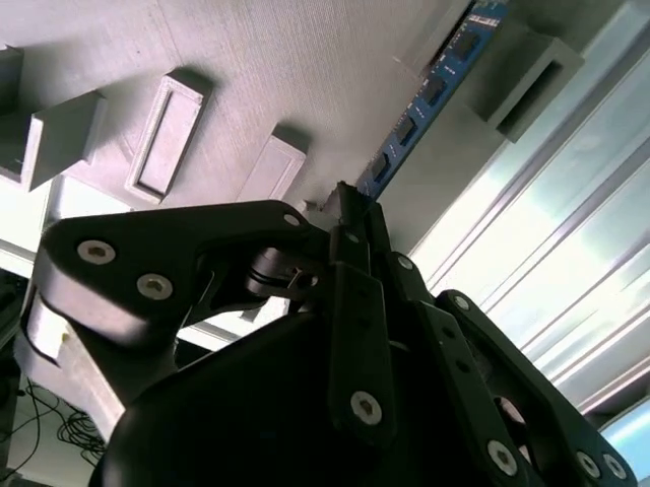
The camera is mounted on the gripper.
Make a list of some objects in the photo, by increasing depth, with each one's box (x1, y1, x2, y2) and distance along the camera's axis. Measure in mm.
- gray slotted block: [467, 21, 584, 142], 140 mm
- gray slotted block: [19, 91, 106, 191], 153 mm
- gray slotted block: [125, 70, 212, 204], 160 mm
- gray slotted block: [237, 135, 306, 202], 173 mm

